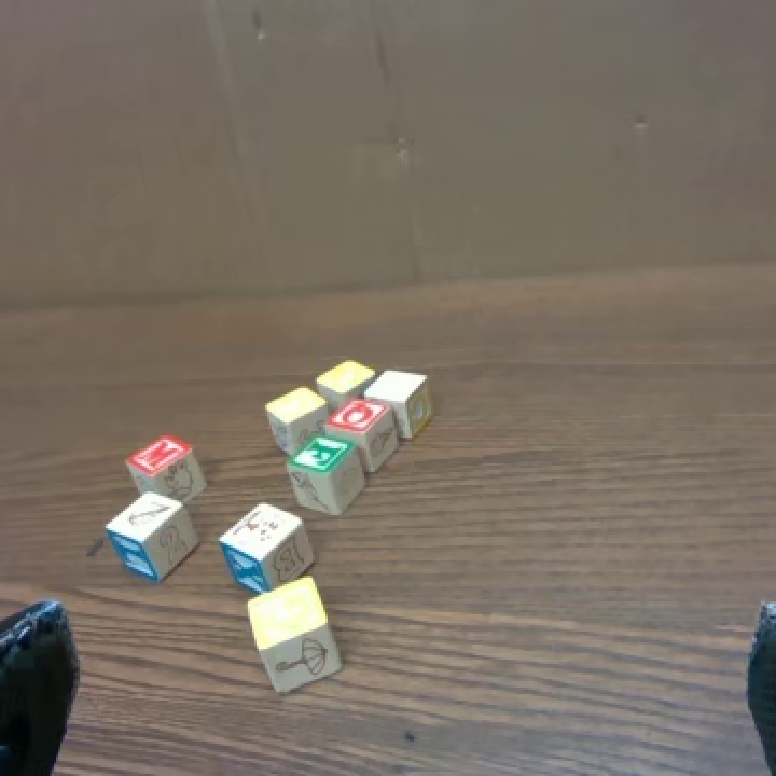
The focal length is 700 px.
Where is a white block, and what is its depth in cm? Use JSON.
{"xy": [397, 389], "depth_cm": 43.2}
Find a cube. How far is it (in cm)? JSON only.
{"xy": [268, 550], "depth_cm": 32.8}
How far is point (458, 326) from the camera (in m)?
0.558
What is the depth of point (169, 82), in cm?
60.5
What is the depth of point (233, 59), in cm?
58.1
